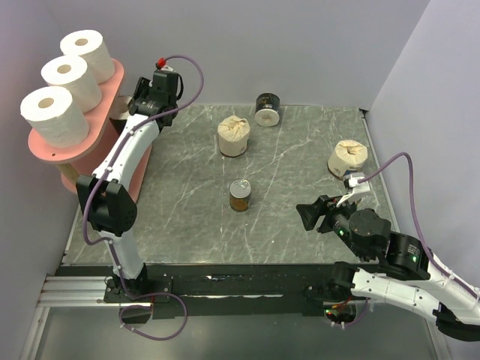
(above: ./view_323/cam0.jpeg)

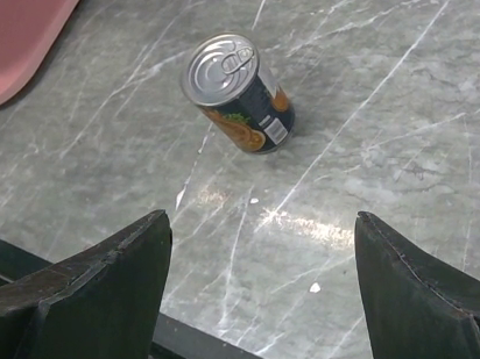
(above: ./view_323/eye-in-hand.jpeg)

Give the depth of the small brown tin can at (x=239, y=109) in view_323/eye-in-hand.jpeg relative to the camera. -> about 39.4 cm
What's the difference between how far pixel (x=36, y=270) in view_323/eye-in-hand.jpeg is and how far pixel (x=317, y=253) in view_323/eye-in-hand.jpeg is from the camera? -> about 13.8 cm
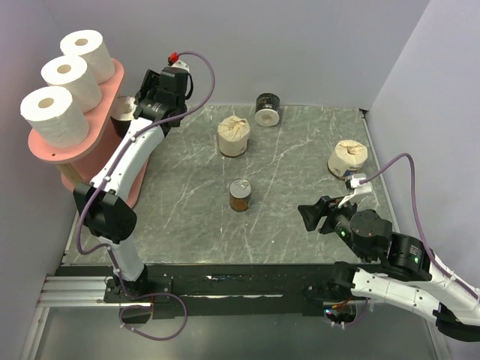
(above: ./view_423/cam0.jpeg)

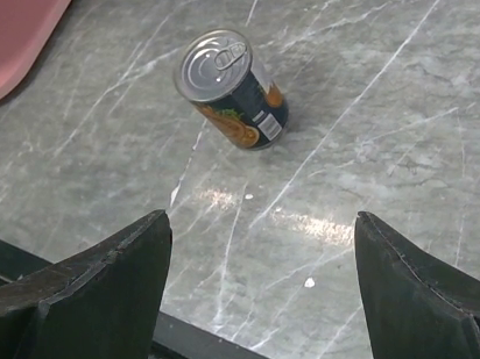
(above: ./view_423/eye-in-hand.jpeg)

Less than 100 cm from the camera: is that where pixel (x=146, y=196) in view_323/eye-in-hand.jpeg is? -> yes
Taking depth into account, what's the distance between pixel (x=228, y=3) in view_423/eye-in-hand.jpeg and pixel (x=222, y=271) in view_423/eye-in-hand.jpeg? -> about 32.8 cm
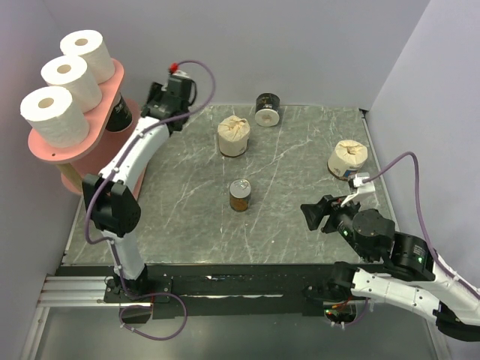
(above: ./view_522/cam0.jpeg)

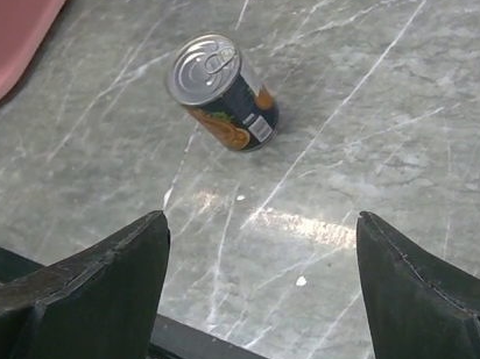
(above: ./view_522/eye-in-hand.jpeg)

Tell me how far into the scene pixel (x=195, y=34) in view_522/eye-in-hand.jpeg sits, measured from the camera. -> about 57.4 cm
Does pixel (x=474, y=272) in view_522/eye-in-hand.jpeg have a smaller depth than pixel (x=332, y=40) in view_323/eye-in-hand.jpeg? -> yes
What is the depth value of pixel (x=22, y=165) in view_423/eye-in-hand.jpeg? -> about 61.6 cm
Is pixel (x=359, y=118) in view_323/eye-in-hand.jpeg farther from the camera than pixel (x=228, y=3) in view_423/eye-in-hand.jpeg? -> no
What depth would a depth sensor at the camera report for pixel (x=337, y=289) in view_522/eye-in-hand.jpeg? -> about 40.0 cm
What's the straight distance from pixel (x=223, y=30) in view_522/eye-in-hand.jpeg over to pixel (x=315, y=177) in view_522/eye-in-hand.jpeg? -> about 23.3 cm
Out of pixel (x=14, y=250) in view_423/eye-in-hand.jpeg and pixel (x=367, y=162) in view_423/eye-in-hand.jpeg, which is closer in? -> pixel (x=367, y=162) in view_423/eye-in-hand.jpeg
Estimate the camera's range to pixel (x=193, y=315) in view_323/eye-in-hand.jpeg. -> about 44.6 cm
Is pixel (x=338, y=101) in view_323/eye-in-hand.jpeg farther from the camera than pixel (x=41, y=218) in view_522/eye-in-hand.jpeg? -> no
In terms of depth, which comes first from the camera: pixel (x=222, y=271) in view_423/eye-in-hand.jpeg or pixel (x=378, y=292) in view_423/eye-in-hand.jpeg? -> pixel (x=378, y=292) in view_423/eye-in-hand.jpeg
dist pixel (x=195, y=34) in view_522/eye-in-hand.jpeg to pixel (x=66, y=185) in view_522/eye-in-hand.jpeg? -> about 24.4 cm
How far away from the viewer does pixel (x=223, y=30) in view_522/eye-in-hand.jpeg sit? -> about 55.7 cm
